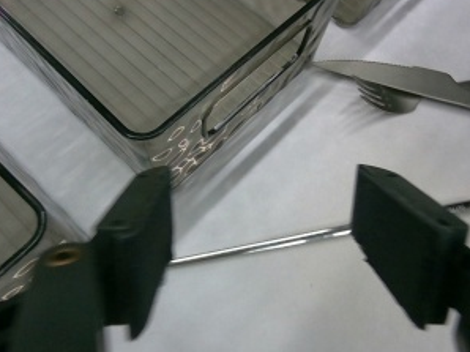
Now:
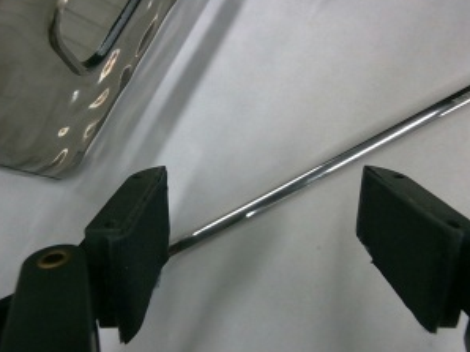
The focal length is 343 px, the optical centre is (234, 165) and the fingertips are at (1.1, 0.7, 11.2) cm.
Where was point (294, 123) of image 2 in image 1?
[314, 200]
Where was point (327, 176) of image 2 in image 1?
[328, 238]
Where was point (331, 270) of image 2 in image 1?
[317, 303]
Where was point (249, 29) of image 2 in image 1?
[299, 137]
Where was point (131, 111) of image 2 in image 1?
[215, 166]
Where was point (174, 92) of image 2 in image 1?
[243, 161]
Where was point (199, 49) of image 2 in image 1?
[265, 141]
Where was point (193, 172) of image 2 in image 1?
[241, 212]
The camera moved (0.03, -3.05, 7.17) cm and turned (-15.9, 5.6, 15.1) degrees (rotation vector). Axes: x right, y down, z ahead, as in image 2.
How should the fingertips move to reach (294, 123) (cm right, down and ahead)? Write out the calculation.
Same point in image 1: (314, 200)
Lens distortion: small
With the camera's turn undone = (314, 200) rotated by (15.9, -5.6, -15.1) degrees = (274, 87)
Parallax in y = 87 - 123 = -36 px
Pixels from centre = 87 - 165 = -78 px
Depth = (focal length * move down - pixels from centre * move ahead) / parallax = (343 * (-3.05) - (-78) * 7.17) / (-36) = (-1046.15 - (-559.26)) / (-36) = -486.89 / (-36) = 13.5 cm
Right of the camera = (x - centre x) * depth / focal length = (294 - 234) * 13.5 / 343 = 2.4 cm
Down from the camera = (y - centre y) * depth / focal length = (123 - 165) * 13.5 / 343 = -1.7 cm
From the fingertips = (right, down, depth) - fingertips = (2.4, -1.7, 13.5) - (1.1, 0.7, 11.2) = (1.3, -2.4, 2.3) cm
Would the fingertips close on that exact spot? no
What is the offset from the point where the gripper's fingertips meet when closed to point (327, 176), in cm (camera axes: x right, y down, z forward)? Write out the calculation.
Same point in image 1: (328, 238)
Lens distortion: small
With the camera's turn undone = (328, 238) rotated by (15.9, -5.6, -15.1) degrees = (295, 120)
Parallax in y = 120 - 176 = -56 px
Pixels from centre = 120 - 165 = -45 px
Depth = (focal length * move down - pixels from centre * move ahead) / parallax = (343 * (-3.05) - (-45) * 7.17) / (-56) = (-1046.15 - (-322.65)) / (-56) = -723.5 / (-56) = 12.9 cm
Right of the camera = (x - centre x) * depth / focal length = (327 - 234) * 12.9 / 343 = 3.5 cm
Down from the camera = (y - centre y) * depth / focal length = (176 - 165) * 12.9 / 343 = 0.4 cm
From the fingertips = (right, down, depth) - fingertips = (3.5, 0.4, 12.9) - (1.1, 0.7, 11.2) = (2.4, -0.3, 1.7) cm
Would the fingertips close on that exact spot? no
